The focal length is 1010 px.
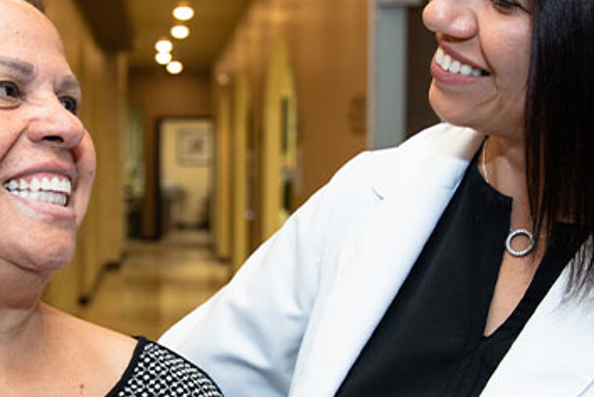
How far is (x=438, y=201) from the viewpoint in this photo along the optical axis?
1.41 meters

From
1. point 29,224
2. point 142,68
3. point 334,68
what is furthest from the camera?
point 142,68

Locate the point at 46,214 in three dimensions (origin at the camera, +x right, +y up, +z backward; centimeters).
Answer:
(-30, -2, -118)

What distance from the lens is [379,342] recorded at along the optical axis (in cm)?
132

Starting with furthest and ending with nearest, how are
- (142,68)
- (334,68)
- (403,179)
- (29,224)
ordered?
(142,68) → (334,68) → (403,179) → (29,224)

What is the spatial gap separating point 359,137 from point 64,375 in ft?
12.5

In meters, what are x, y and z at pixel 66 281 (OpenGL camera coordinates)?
(-1.96, -0.71, -8.47)

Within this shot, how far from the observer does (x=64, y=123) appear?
47.3 inches

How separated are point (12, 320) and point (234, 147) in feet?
43.6

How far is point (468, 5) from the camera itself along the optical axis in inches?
46.8

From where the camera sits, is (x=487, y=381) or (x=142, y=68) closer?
(x=487, y=381)

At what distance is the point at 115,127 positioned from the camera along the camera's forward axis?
14.6 m

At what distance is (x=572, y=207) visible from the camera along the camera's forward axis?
1197 mm

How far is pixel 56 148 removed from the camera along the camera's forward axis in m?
1.21

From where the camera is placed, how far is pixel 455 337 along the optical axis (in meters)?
1.29

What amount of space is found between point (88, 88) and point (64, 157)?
911cm

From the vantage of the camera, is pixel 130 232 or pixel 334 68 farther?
pixel 130 232

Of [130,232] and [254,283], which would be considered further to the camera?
[130,232]

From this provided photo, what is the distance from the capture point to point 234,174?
14351mm

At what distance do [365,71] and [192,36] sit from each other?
10.4 meters

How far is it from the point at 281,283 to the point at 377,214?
19 centimetres

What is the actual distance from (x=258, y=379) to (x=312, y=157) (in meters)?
5.07

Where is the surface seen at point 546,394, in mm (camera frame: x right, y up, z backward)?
(271, -215, -1144)
